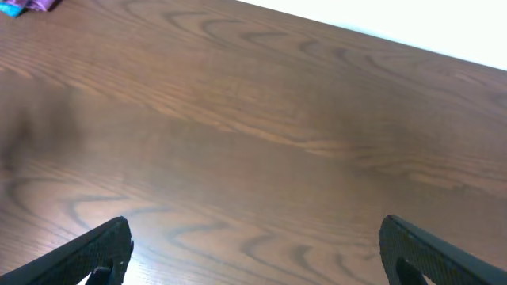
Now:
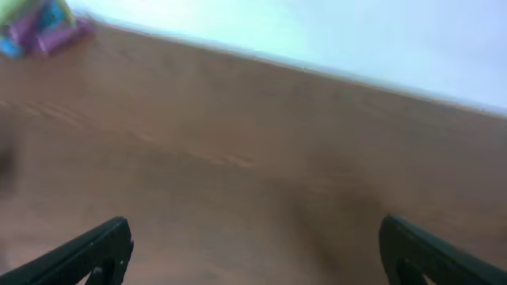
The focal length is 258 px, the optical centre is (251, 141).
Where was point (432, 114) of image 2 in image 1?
[432, 71]
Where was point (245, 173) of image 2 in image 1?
[249, 139]
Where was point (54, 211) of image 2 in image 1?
[99, 176]
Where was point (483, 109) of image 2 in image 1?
[486, 63]
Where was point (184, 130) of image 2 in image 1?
[193, 97]
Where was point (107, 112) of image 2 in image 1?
[121, 80]
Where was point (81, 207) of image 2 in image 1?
[118, 172]
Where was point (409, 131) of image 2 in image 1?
[404, 91]
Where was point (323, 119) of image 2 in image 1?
[323, 81]
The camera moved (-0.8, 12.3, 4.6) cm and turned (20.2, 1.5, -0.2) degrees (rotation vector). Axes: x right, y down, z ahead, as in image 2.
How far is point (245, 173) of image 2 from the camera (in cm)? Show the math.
In image 1: (249, 139)
Lens distortion: small
Corrected for the turn = (249, 139) rotated by (-20.2, -1.5, 0.2) degrees = (242, 234)
Disparity in y = 234 - 173 = 61 px
Pixels from centre = 234 - 141 = 93 px
Depth = (focal length * move down - pixels from centre * move ahead) / disparity = (258 * 12.3 - 93 * 4.6) / 61 = (3173.4 - 427.8) / 61 = 2745.6 / 61 = 45.0 cm
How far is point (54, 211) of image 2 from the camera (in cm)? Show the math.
In image 1: (99, 176)
Lens distortion: small
Corrected for the turn = (99, 176) rotated by (-20.2, -1.5, 0.2) degrees = (70, 279)
Disparity in y = 279 - 211 = 68 px
Pixels from centre = 279 - 141 = 138 px
Depth = (focal length * move down - pixels from centre * move ahead) / disparity = (258 * 12.3 - 138 * 4.6) / 68 = (3173.4 - 634.8) / 68 = 2538.6 / 68 = 37.3 cm
